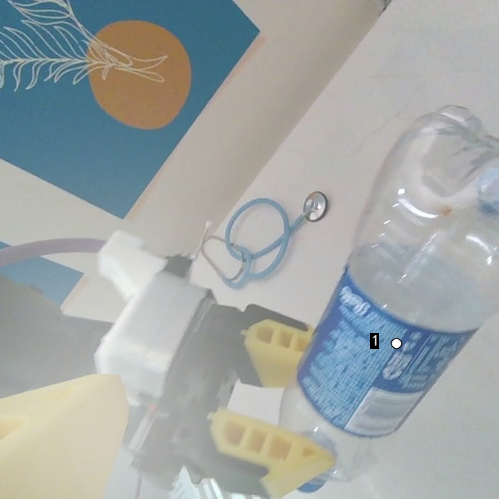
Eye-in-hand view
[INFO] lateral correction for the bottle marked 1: right
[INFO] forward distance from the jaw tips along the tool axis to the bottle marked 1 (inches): 2
